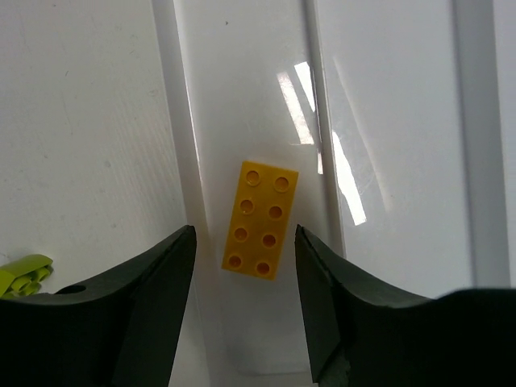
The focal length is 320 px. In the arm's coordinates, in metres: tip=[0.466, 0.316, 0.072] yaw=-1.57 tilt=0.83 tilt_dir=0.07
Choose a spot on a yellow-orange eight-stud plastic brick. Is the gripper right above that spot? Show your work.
Yellow-orange eight-stud plastic brick: at (264, 199)
Going straight down, the gripper lands at: (250, 225)
Offset right in the image ≈ 0.007 m
Offset up in the image ≈ 0.015 m
Image right, in the arm's axes = (cos(yaw), sin(yaw)) = (cos(-1.57), sin(-1.57)) = (0.001, -1.000)
Image up, in the arm's axes = (-sin(yaw), cos(yaw)) = (1.000, 0.001)
Move = offset right × image right + offset up × image up = 0.007 × (0.001, -1.000) + 0.015 × (1.000, 0.001) = (0.015, -0.007) m
New position = tip + move = (0.466, 0.316) + (0.015, -0.007) = (0.481, 0.309) m
Distance to move = √(0.015² + (-0.007)²) = 0.017 m
Lined up (within 0.02 m)? 0.017 < 0.02, so yes
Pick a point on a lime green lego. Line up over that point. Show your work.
Lime green lego: at (22, 276)
Going straight down, the gripper lands at: (250, 225)
Offset right in the image ≈ -0.142 m
Offset up in the image ≈ -0.036 m
Image right, in the arm's axes = (cos(yaw), sin(yaw)) = (cos(-1.57), sin(-1.57)) = (0.001, -1.000)
Image up, in the arm's axes = (-sin(yaw), cos(yaw)) = (1.000, 0.001)
Move = offset right × image right + offset up × image up = -0.142 × (0.001, -1.000) + (-0.036) × (1.000, 0.001) = (-0.036, 0.142) m
New position = tip + move = (0.466, 0.316) + (-0.036, 0.142) = (0.430, 0.458) m
Distance to move = √((-0.036)² + 0.142²) = 0.146 m
Lined up to begin with (within 0.02 m)? 0.146 ≥ 0.02, so no
